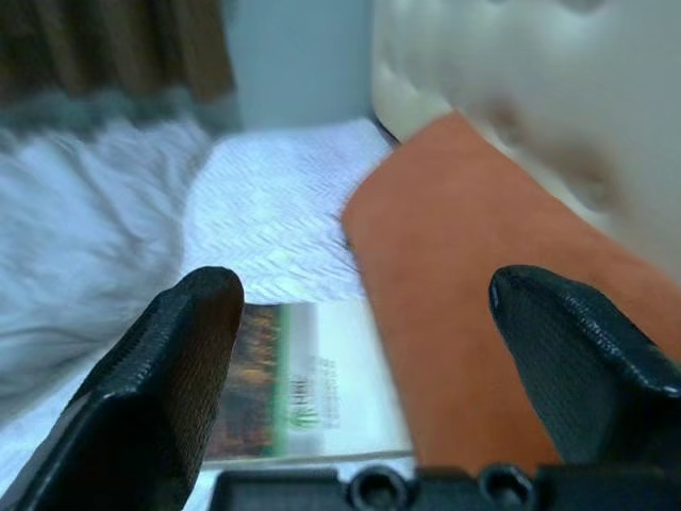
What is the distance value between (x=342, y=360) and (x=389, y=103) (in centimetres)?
65.6

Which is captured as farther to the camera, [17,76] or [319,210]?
[17,76]

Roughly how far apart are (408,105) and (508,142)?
1.148ft

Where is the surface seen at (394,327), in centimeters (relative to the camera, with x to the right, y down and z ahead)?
(5.3, 7.7, 43.0)

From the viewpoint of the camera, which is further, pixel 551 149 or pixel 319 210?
pixel 319 210

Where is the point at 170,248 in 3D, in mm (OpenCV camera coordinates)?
(-242, -2, 611)

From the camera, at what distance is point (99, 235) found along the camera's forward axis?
2.014 ft

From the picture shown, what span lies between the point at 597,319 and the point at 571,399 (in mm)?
15

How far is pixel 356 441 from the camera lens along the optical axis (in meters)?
0.39

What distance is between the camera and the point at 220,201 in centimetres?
77.1

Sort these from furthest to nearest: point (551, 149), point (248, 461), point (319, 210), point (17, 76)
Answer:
1. point (17, 76)
2. point (319, 210)
3. point (551, 149)
4. point (248, 461)

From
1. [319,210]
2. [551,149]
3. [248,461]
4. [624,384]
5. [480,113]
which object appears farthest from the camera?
[319,210]

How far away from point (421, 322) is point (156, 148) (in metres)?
0.73

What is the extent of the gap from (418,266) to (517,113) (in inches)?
9.06

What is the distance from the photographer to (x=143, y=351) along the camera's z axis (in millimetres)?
65

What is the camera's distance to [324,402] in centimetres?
41.4

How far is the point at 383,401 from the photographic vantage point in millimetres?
415

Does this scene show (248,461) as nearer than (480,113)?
Yes

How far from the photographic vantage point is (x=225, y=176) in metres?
0.86

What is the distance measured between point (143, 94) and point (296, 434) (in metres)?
0.83

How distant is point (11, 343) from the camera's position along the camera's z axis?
40.1 centimetres

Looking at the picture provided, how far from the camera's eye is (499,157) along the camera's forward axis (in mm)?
470

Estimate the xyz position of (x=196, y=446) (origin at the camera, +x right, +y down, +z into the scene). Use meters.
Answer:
(-0.025, 0.035, 0.075)
